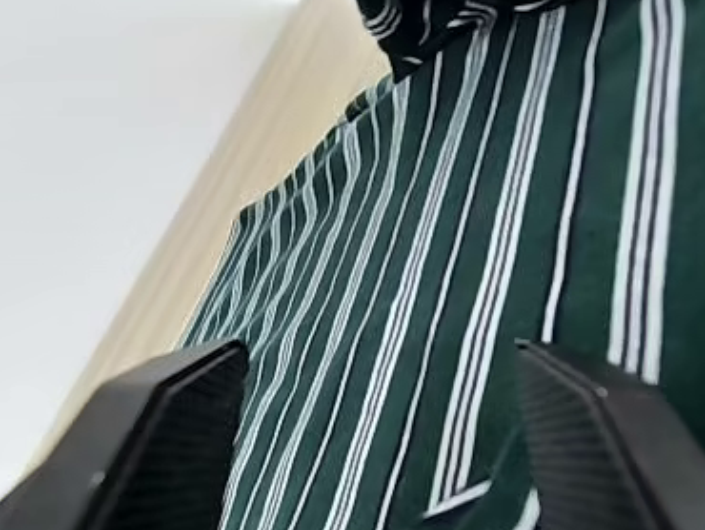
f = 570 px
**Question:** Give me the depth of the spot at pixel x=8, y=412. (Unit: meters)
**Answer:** 0.584 meters

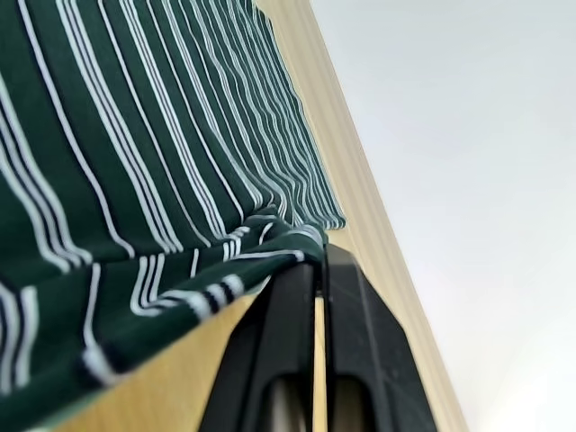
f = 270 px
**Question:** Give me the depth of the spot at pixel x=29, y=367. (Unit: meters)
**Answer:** 0.083 meters

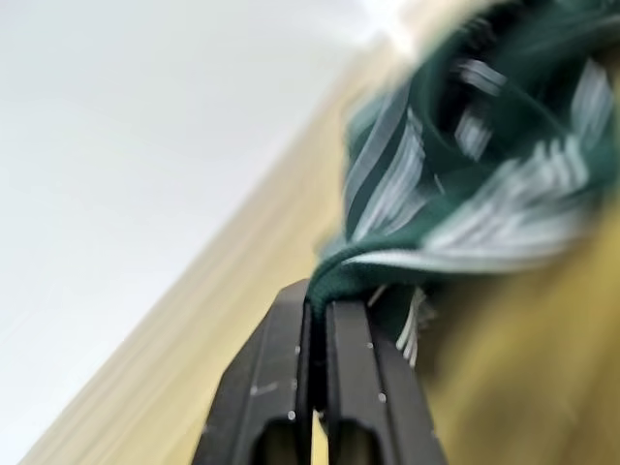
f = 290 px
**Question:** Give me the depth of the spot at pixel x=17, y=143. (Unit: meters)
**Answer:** 0.436 meters

